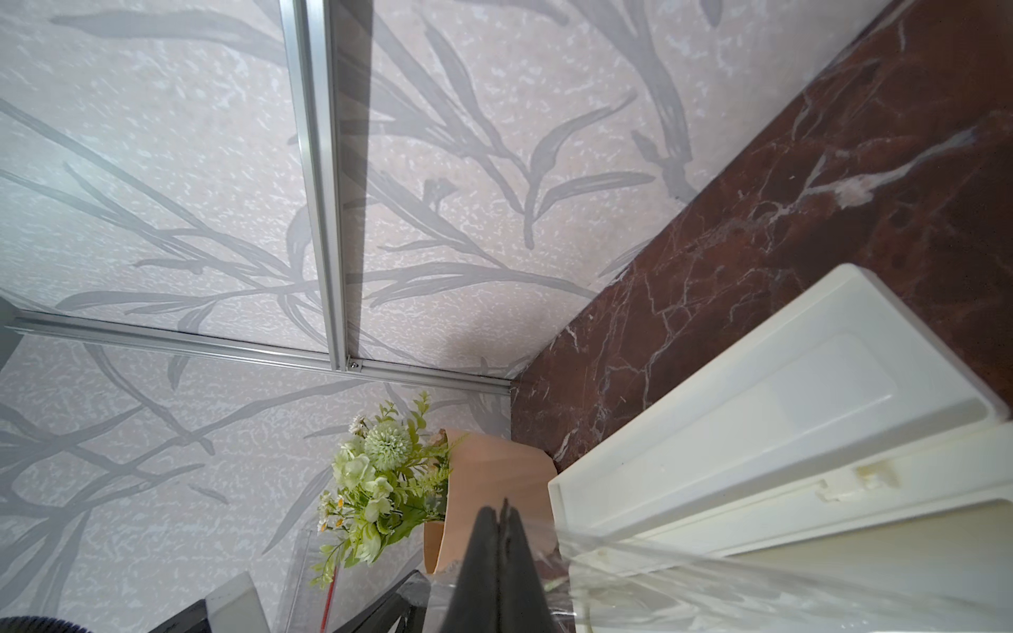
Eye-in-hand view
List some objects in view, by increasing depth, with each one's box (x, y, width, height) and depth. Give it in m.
1. white plastic box: [550, 265, 463, 291], 0.167 m
2. artificial flower bouquet: [313, 391, 140, 196], 0.478 m
3. beige flower pot: [424, 429, 133, 145], 0.507 m

